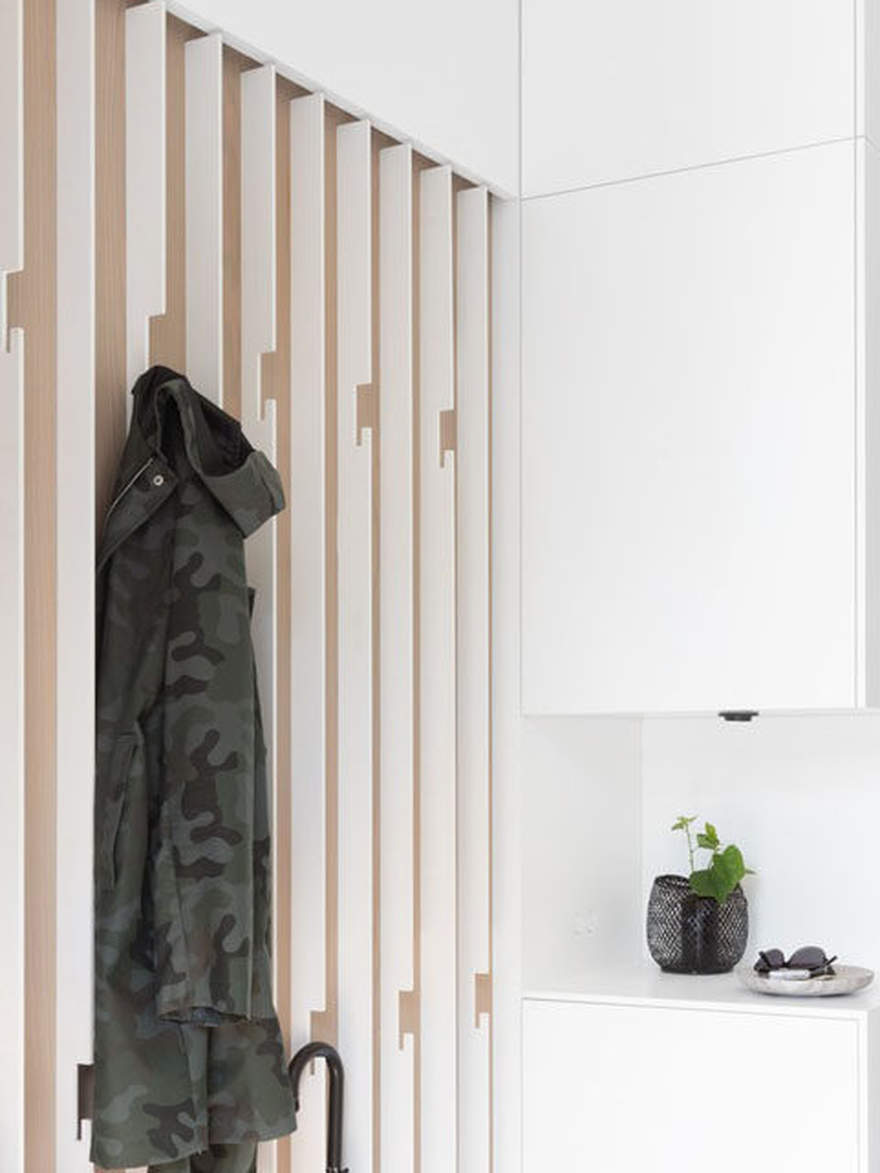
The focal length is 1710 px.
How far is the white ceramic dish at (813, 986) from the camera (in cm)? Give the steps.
Edges: (742, 985), (874, 979)
Actual span ≈ 20.9 cm
Apparent span = sqrt((874 - 742)^2 + (985 - 979)^2) = 132 px
Distance from the camera = focal length * actual span / apparent span = 1710 * 20.9 / 132 = 270.8 cm
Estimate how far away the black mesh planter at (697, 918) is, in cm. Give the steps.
Edges: (645, 924), (749, 924)
Actual span ≈ 18.2 cm
Apparent span = 749 - 645 = 104 px
Distance from the camera = focal length * actual span / apparent span = 1710 * 18.2 / 104 = 299.2 cm
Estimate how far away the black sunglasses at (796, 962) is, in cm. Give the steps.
Edges: (754, 963), (835, 963)
Actual span ≈ 13.3 cm
Apparent span = 835 - 754 = 81 px
Distance from the camera = focal length * actual span / apparent span = 1710 * 13.3 / 81 = 280.8 cm
